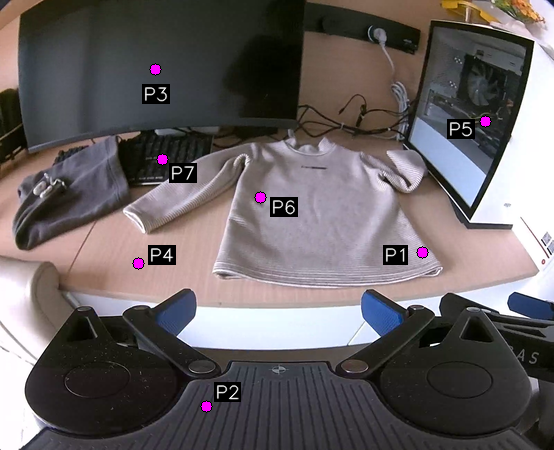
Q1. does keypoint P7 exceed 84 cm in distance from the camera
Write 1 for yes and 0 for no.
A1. 0

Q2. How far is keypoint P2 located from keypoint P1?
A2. 39.7 cm

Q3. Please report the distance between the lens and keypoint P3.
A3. 40.9 cm

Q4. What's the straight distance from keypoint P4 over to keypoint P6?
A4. 22.9 cm

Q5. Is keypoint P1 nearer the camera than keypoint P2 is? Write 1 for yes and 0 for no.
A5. 0

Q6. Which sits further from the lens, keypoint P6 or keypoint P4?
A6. keypoint P6

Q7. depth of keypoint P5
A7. 36.2 cm

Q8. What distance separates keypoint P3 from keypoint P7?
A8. 19.2 cm

